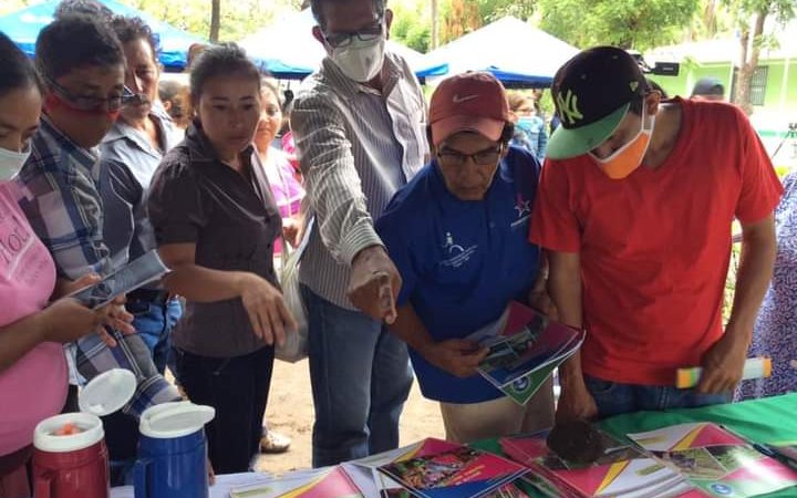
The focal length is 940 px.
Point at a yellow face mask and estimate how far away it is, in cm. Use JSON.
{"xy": [628, 153], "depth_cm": 181.0}
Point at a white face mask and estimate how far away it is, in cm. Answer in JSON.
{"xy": [361, 59], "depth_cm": 211.4}
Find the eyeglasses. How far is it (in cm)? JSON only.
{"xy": [92, 100], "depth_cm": 186.5}
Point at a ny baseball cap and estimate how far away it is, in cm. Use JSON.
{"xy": [592, 99], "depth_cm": 175.0}
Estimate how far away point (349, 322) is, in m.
2.172
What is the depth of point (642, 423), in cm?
188.2
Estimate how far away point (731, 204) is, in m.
1.865
